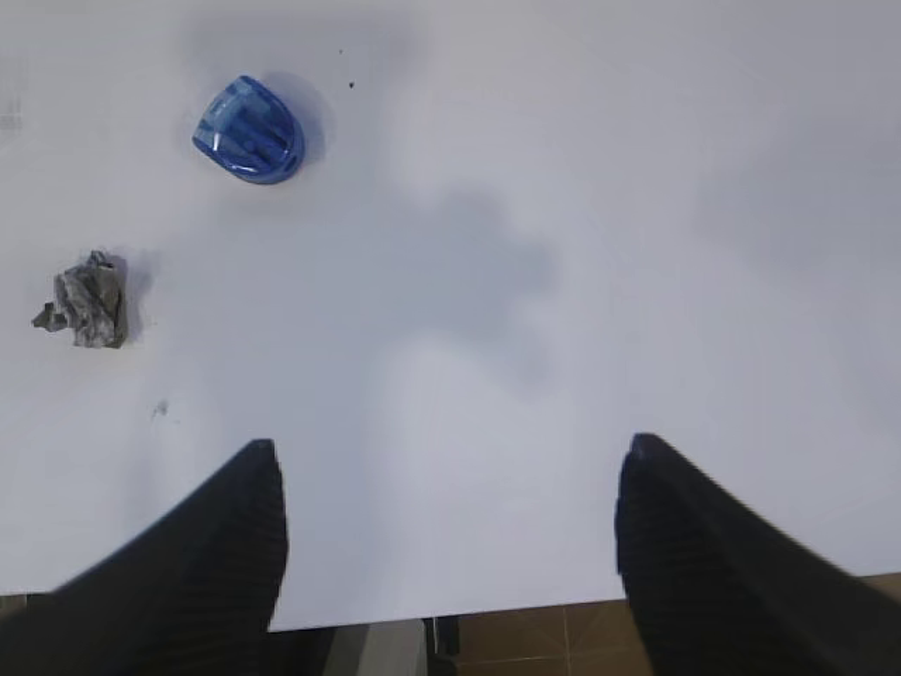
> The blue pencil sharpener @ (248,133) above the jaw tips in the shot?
Yes.
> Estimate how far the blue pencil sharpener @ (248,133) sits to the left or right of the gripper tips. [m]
Left: 0.076 m.
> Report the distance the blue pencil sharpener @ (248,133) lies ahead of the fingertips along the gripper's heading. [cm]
18.7 cm.
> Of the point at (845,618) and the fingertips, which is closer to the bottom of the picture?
The point at (845,618).
